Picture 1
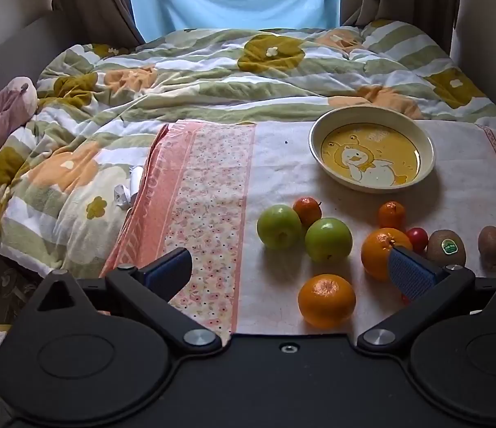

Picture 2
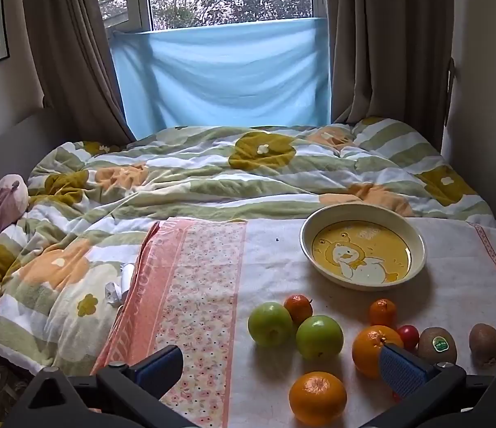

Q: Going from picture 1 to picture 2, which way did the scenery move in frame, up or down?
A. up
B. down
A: B. down
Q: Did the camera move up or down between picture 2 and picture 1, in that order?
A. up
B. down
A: B. down
